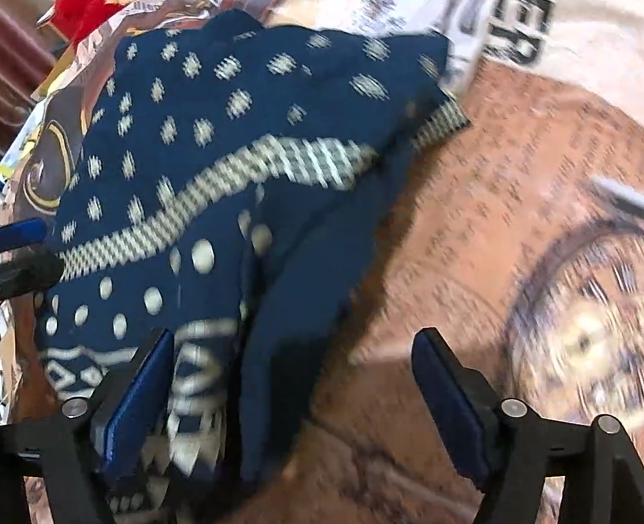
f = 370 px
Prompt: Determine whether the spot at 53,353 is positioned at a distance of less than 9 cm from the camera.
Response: nope

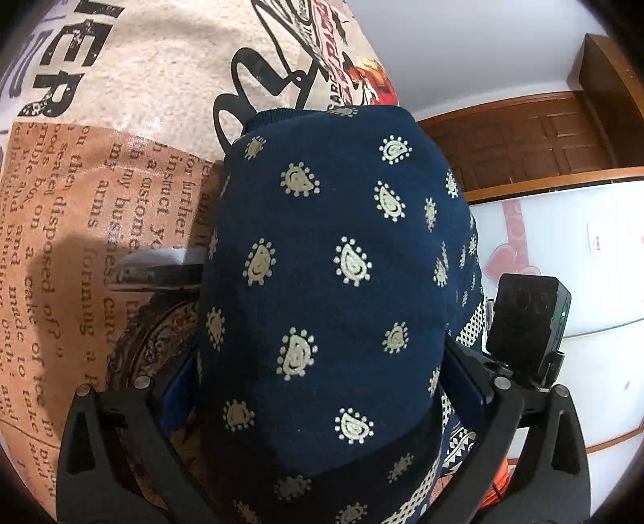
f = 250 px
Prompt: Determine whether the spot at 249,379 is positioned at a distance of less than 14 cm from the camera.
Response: yep

